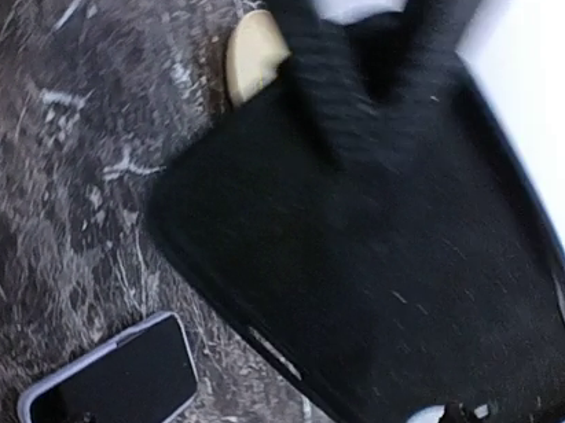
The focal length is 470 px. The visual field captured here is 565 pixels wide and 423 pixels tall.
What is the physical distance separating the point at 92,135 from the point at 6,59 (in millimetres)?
84

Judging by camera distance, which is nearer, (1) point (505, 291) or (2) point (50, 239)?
(1) point (505, 291)

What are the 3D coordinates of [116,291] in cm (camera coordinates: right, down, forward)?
(-11.6, 5.7, 31.2)

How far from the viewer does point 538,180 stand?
1.805 feet

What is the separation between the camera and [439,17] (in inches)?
2.79

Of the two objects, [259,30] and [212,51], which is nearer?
[212,51]

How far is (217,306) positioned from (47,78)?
0.242 m

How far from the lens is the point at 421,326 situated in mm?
111

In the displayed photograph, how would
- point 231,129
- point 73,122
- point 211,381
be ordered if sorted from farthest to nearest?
1. point 211,381
2. point 73,122
3. point 231,129

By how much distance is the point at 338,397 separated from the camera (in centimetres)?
12.1

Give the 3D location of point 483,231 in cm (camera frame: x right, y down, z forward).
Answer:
(4.6, 0.5, 10.1)

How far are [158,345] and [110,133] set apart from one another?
158mm

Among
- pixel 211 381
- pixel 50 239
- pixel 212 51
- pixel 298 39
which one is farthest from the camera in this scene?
pixel 212 51

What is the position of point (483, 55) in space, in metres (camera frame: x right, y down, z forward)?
(0.262, -0.201, 0.552)

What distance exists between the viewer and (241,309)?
0.110 metres

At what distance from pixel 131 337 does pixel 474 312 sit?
0.829 feet

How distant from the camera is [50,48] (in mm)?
278

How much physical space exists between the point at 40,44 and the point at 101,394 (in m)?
0.232

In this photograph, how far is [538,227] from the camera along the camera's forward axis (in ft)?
0.327

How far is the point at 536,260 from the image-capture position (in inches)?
4.07

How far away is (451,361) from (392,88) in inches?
3.00

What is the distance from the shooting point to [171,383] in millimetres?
327

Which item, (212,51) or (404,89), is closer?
(404,89)
